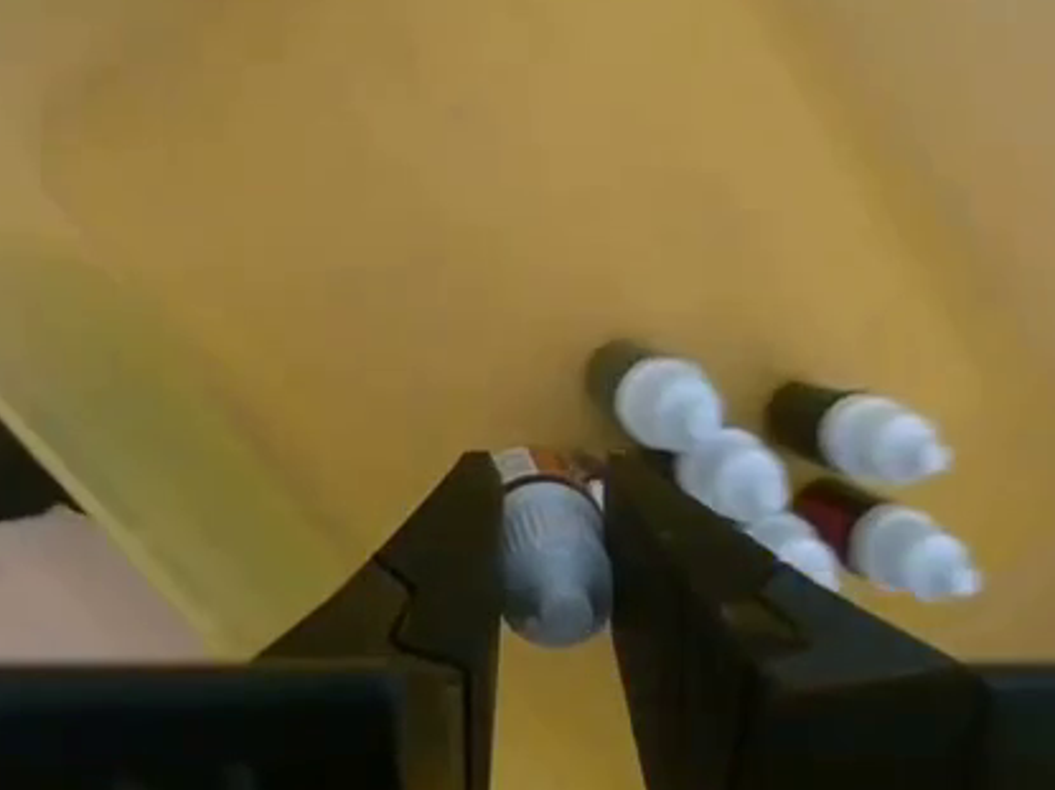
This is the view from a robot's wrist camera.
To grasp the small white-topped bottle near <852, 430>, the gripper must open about 0.7 in.
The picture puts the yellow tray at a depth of 7.0 in.
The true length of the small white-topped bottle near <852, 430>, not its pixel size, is 1.6 in.
